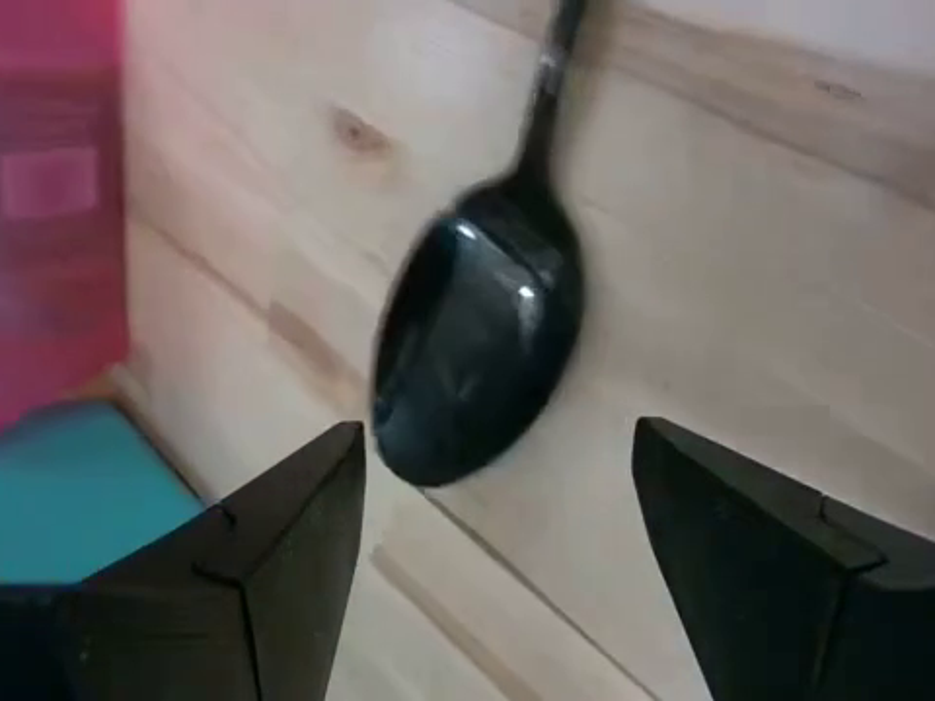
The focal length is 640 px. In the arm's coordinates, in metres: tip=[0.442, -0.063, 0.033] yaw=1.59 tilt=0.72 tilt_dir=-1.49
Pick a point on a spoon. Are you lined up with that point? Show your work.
Spoon: pixel (476, 333)
Spot straight below the gripper: (621, 380)
Gap right in the picture ≈ -0.024 m
Gap up in the picture ≈ 0.010 m
Picture right, in the arm's axes = (cos(yaw), sin(yaw)) = (cos(1.59), sin(1.59)) = (-0.019, 1.000)
Picture up, in the arm's axes = (-sin(yaw), cos(yaw)) = (-1.000, -0.019)
Move = gap right × picture right + gap up × picture up = -0.024 × (-0.019, 1.000) + 0.010 × (-1.000, -0.019) = (-0.010, -0.024) m
Goal = tip + move = (0.442, -0.063) + (-0.010, -0.024) = (0.432, -0.087) m
Length of the move = √((-0.010)² + (-0.024)²) = 0.026 m
Lined up (within 0.02 m)? 0.026 ≥ 0.02, so no
